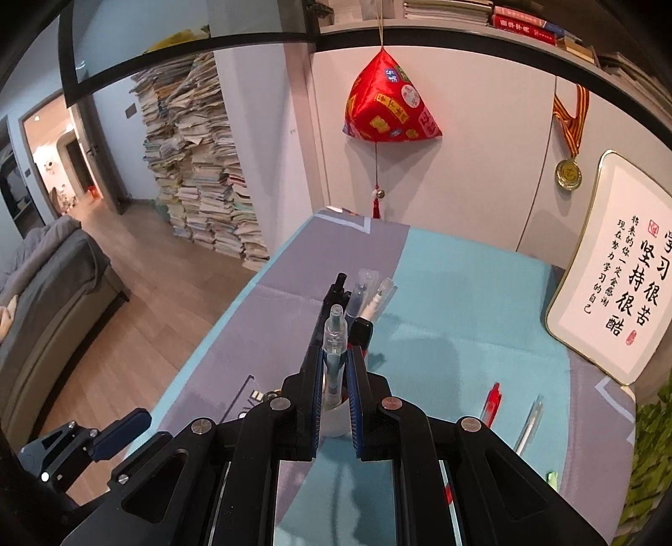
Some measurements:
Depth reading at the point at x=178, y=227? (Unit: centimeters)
138.1
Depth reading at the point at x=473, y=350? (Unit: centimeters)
24.3
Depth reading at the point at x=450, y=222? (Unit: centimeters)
57.2
